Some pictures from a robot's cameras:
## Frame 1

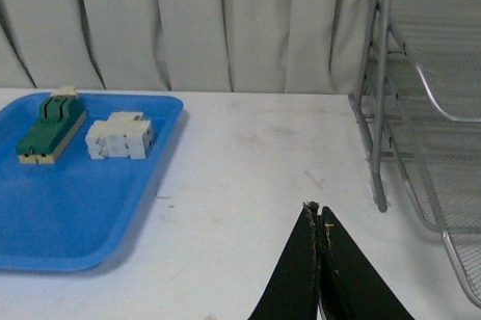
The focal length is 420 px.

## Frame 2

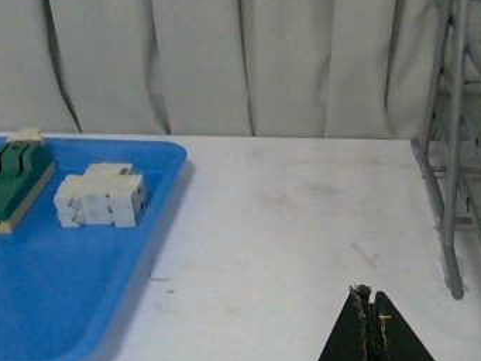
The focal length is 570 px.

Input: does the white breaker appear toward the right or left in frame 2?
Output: left
